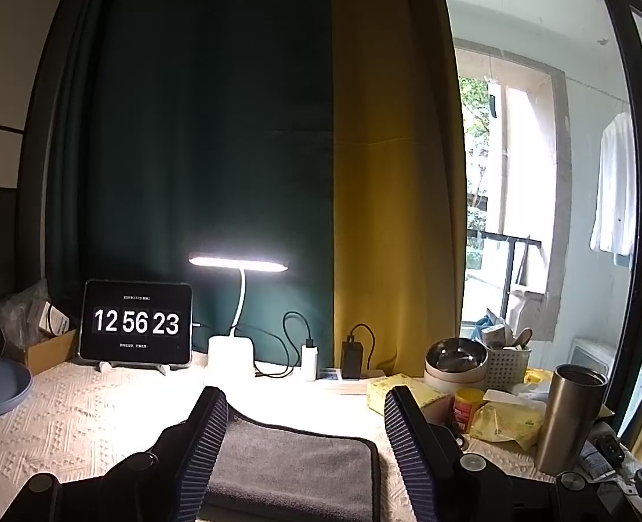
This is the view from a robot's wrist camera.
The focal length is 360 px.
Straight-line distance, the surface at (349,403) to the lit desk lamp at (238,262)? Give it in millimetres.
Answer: 323 mm
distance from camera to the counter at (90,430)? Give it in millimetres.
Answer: 406 mm
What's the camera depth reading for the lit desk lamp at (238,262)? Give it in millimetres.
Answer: 560 mm
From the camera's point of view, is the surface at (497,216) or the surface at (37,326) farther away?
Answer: the surface at (497,216)
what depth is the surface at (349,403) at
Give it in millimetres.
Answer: 617 mm
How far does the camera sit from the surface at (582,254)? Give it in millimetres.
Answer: 2002 mm
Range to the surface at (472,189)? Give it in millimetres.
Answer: 2383 mm
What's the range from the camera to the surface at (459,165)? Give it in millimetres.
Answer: 642 mm
